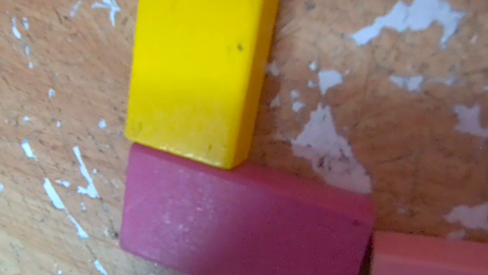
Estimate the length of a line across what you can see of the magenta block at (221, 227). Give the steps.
True size ≈ 5.9 cm
Endpoints: (124, 201), (361, 265)
Size in the image = √((361 − 124)² + (265 − 201)²) = 245 px
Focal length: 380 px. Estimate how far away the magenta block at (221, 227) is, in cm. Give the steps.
Depth = focal length × true size / size in the image = 380 × 5.9 / 245 = 9.2 cm
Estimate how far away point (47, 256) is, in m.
0.134
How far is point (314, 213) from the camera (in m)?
0.082
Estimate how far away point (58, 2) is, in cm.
11.0
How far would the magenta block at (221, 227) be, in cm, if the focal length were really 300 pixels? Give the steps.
Depth = focal length × true size / size in the image = 300 × 5.9 / 245 = 7.2 cm
